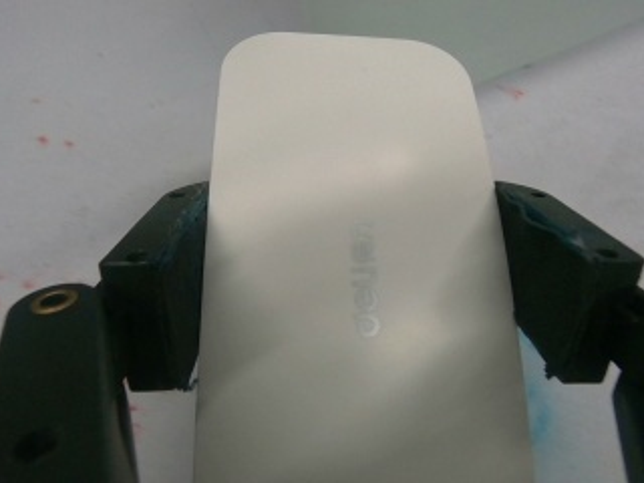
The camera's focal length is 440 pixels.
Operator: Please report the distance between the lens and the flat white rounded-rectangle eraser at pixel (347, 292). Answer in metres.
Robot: Approximately 0.09 m.
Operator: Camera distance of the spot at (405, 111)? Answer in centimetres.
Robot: 11 cm or so.
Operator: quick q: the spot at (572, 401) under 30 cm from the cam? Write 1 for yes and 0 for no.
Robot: 1
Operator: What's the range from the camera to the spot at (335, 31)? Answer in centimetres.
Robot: It's roughly 21 cm from the lens.
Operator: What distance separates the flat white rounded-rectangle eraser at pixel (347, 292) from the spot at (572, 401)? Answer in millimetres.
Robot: ~87 mm
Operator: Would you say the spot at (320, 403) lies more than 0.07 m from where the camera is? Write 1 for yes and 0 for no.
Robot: 1
